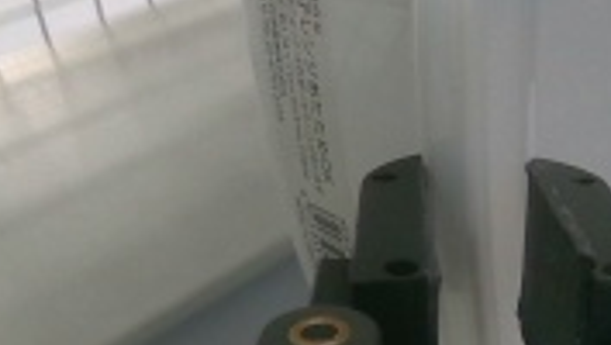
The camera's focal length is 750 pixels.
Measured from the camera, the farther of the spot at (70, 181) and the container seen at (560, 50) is the spot at (70, 181).
